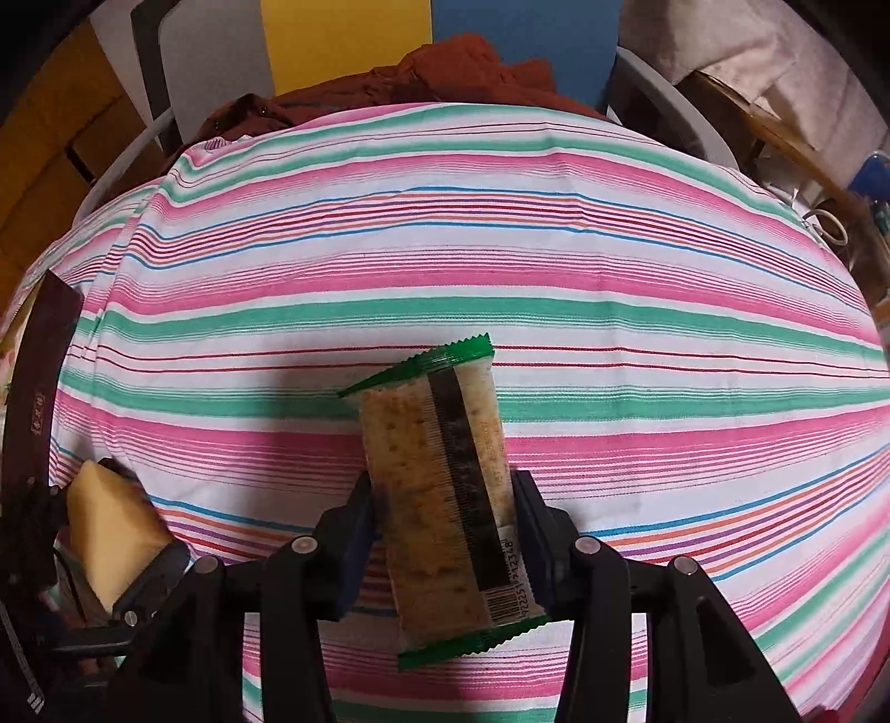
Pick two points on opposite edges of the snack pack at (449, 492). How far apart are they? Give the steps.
True size ≈ 4.3 cm
Edges: (378, 509), (511, 479)
Apparent size = sqrt((511 - 378)^2 + (509 - 479)^2) = 136 px
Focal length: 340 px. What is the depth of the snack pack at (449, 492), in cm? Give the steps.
Distance = focal length * true size / apparent size = 340 * 4.3 / 136 = 10.8 cm
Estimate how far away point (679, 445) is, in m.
0.121
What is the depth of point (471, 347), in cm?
11.6
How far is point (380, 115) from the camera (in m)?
0.202
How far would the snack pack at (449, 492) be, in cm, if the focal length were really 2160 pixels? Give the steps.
Distance = focal length * true size / apparent size = 2160 * 4.3 / 136 = 68.3 cm
